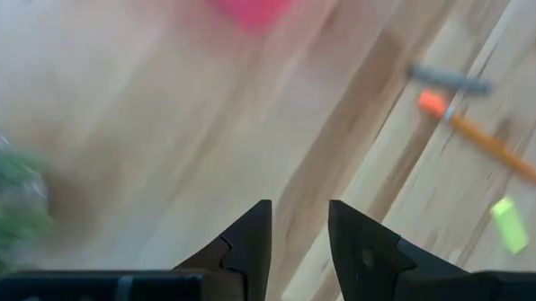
1. Seen from the camera, is the motion right or left when the hand shifts sideways from where the red eraser at pixel (261, 13) is to where the yellow eraser at pixel (504, 212) is?
right
2. If a pointer landed on the red eraser at pixel (261, 13) when it was meant for the yellow eraser at pixel (504, 212), which direction would correct it, right or left?
right
